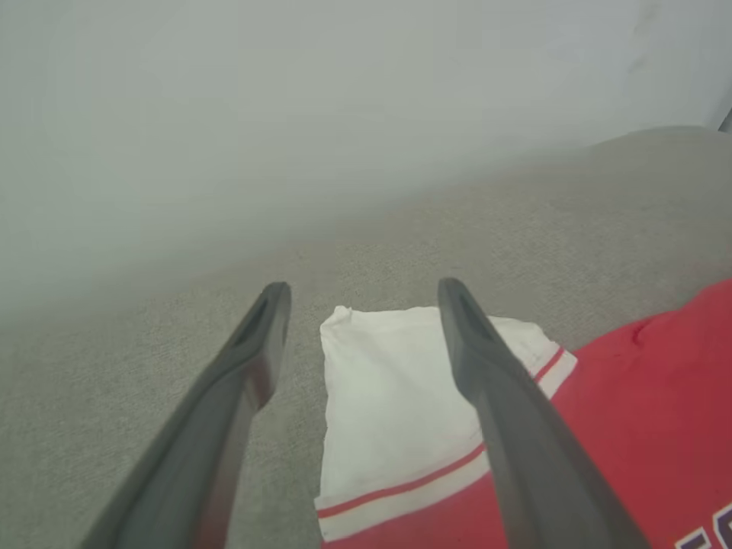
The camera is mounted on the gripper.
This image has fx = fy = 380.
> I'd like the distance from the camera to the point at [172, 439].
2.6 inches.
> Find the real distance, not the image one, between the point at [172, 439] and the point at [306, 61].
16.4 inches.
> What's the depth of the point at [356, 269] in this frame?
12.5 inches.
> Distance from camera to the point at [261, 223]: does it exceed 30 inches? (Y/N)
N.
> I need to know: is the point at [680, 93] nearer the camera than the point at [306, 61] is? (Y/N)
N.
